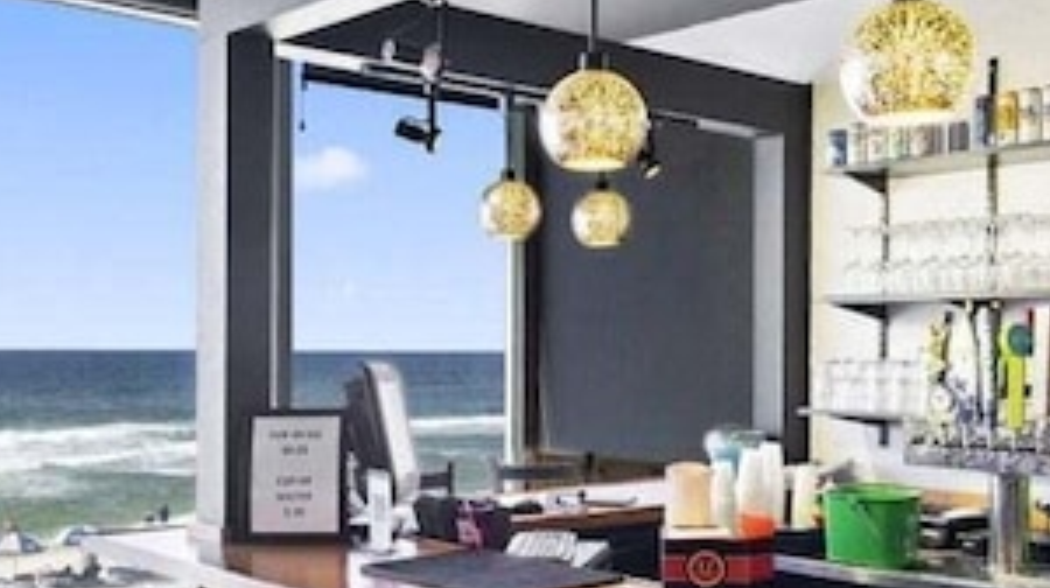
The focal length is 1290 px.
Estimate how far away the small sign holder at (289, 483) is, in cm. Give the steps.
Edge pixels: (295, 410), (295, 541)
True size ≈ 32.7 cm
Size in the image = 541 - 410 = 131 px
Distance = focal length · true size / size in the image = 1290 · 32.7 / 131 = 322.0 cm
